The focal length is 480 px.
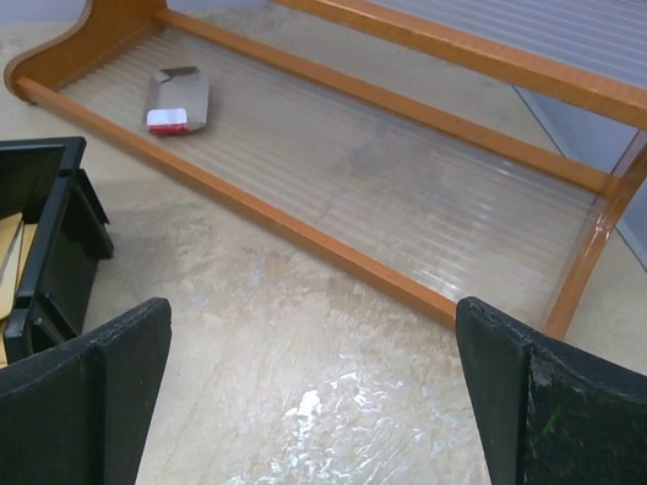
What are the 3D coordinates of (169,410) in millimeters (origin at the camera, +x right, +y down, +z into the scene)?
(-86, 94, 264)

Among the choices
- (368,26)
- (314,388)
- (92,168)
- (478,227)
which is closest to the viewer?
(368,26)

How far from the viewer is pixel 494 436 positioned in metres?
0.118

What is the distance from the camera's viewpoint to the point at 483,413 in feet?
0.413

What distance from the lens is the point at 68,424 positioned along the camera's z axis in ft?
0.283

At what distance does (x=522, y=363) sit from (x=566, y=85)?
142 mm

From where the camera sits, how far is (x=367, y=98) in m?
0.434

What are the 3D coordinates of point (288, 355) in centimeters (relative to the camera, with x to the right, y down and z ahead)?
(-2.1, 6.8, 28.8)

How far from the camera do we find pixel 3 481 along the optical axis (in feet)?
0.224

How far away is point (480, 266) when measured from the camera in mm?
335

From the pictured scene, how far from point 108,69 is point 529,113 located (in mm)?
405

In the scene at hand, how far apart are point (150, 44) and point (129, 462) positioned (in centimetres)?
48.6

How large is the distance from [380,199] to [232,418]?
0.643 ft

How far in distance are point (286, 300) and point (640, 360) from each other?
22.3 centimetres

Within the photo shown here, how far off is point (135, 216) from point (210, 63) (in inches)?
8.07

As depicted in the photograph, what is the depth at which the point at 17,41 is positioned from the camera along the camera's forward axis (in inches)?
20.19

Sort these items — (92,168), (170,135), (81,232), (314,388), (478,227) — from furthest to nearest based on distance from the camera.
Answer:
1. (170,135)
2. (92,168)
3. (478,227)
4. (81,232)
5. (314,388)

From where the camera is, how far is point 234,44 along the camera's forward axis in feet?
1.581

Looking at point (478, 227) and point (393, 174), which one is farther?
point (393, 174)

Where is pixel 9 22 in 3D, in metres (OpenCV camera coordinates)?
(-0.357, -0.250, 0.541)

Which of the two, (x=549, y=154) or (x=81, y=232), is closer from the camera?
(x=81, y=232)

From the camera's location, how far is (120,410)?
4.31 inches

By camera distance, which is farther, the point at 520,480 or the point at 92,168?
the point at 92,168
